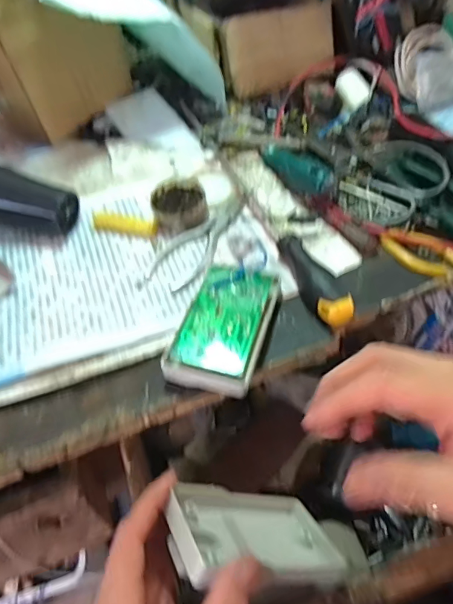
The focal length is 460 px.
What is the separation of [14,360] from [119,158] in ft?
0.884

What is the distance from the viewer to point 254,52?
1.806 feet

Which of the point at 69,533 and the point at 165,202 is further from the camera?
the point at 165,202

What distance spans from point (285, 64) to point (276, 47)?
23mm

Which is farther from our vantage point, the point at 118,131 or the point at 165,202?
the point at 118,131

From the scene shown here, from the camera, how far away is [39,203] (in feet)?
1.434

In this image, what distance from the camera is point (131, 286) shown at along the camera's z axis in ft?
1.334

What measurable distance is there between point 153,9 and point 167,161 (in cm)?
14.7

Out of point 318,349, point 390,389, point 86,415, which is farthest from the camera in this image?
point 318,349

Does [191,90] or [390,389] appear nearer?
[390,389]

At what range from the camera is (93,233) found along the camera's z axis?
458 mm

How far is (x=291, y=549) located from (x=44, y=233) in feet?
1.172

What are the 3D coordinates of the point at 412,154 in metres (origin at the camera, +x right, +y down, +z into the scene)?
(0.189, -0.150, 0.467)

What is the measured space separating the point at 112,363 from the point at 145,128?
0.315 metres

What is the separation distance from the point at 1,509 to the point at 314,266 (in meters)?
0.313

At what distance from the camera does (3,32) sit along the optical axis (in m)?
0.449

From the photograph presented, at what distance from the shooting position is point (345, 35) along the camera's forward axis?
1.917 feet

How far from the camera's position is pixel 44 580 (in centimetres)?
71.7

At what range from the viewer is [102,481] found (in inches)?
19.31

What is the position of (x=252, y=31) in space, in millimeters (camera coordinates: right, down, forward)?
(30, -317, 540)

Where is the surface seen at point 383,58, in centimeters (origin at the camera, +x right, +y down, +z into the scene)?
(19.9, -30.8, 58.4)

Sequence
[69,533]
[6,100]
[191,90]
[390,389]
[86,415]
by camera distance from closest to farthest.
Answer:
[390,389] < [86,415] < [69,533] < [6,100] < [191,90]

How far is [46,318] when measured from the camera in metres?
0.386
